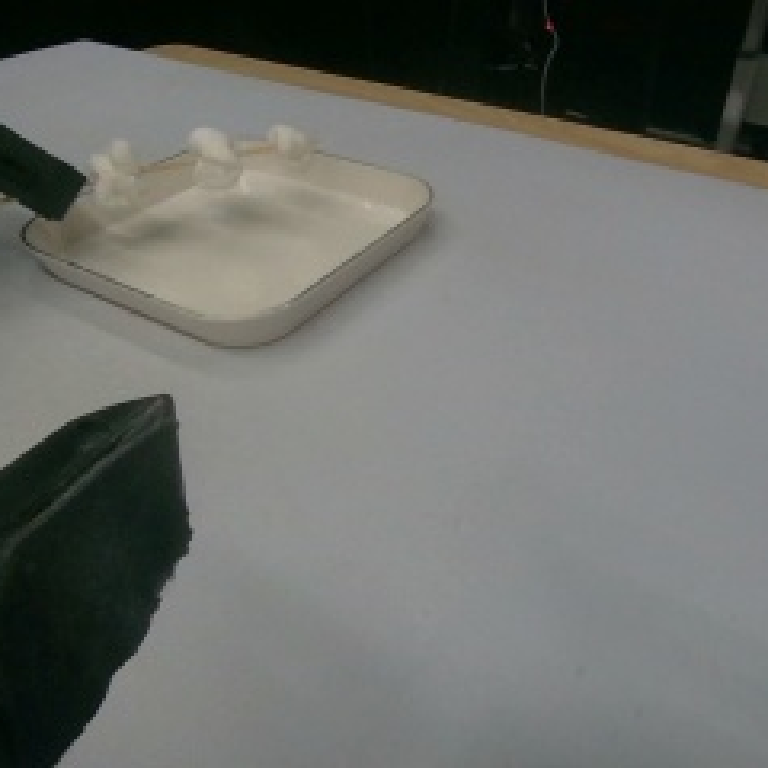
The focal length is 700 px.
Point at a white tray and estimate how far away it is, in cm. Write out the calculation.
Location: (228, 264)
Endpoints: (33, 249), (395, 249)
Size in the image = 395 - 33 = 362 px
True size ~ 16.4 cm
Distance = focal length * true size / size in the image = 700 * 16.4 / 362 = 31.7 cm
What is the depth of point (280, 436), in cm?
23.5
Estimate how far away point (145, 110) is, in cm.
48.6
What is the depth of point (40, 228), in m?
0.317
